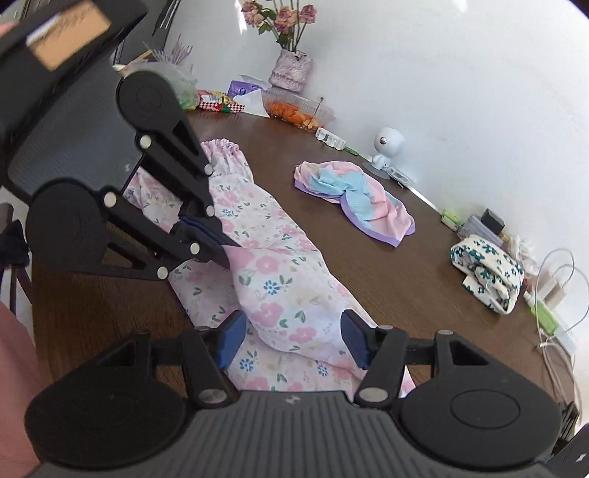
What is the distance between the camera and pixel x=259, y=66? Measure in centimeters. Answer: It's roughly 113.0 cm from the lens.
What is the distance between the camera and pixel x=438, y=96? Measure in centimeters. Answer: It's roughly 59.1 cm from the lens.
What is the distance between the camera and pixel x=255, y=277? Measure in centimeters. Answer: It's roughly 17.6 cm from the lens.
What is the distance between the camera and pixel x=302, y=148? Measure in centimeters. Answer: It's roughly 63.3 cm from the lens.
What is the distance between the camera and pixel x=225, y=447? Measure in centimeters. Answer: It's roughly 4.0 cm from the lens.
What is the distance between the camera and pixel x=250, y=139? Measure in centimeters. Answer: It's roughly 55.4 cm from the lens.
